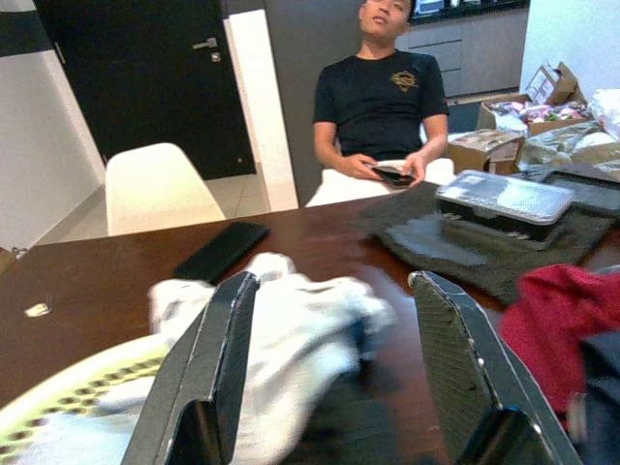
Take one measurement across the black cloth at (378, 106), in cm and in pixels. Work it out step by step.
True span ≈ 42.4 cm
Endpoints: (314, 115), (445, 98)
Apparent span = sqrt((445 - 314)^2 + (115 - 98)^2) = 132 px
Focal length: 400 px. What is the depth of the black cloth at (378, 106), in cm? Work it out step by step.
Depth = focal length * true span / apparent span = 400 * 42.4 / 132 = 128.5 cm
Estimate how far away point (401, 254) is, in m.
0.52
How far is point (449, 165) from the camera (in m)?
1.19
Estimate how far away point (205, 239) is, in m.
0.67
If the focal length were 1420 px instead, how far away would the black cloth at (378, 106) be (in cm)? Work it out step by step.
Depth = focal length * true span / apparent span = 1420 * 42.4 / 132 = 456.1 cm
